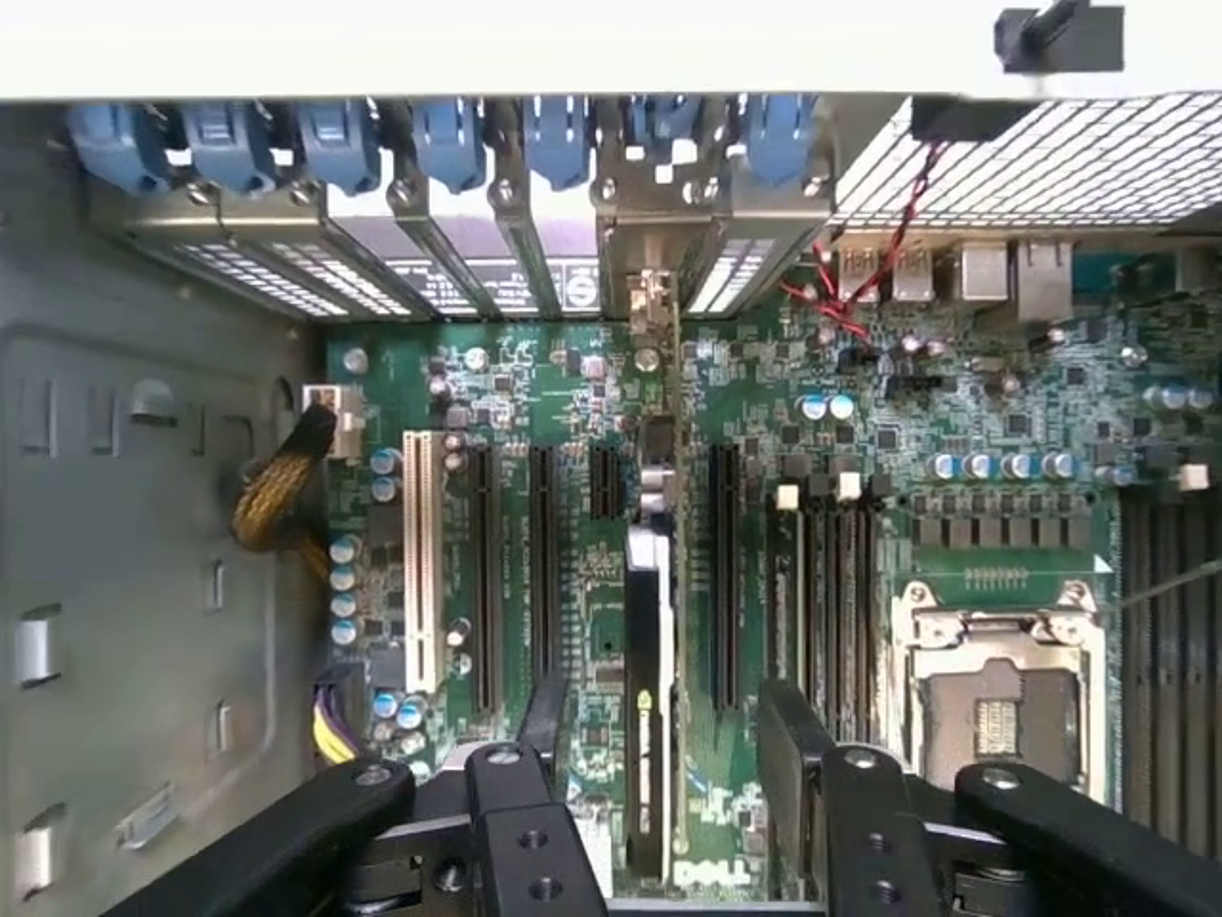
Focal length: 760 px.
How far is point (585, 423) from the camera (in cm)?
25.7
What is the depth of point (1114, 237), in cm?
23.2
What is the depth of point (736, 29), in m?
0.108
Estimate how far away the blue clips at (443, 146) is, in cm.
14.2
